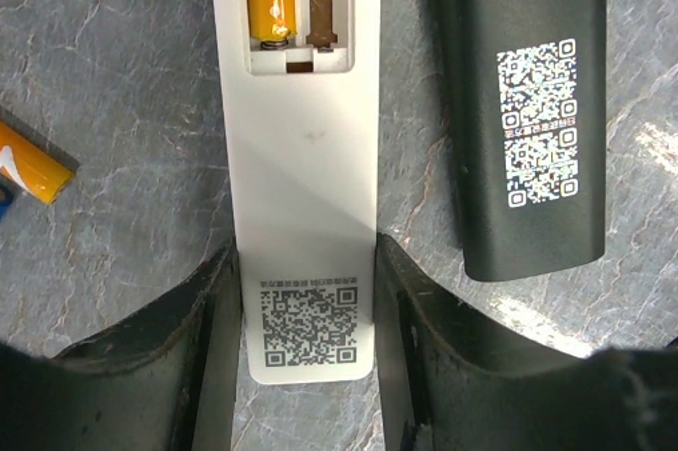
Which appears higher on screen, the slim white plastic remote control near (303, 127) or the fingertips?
The slim white plastic remote control near (303, 127).
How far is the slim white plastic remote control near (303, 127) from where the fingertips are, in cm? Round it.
4 centimeters.
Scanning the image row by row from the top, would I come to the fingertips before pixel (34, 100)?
No.
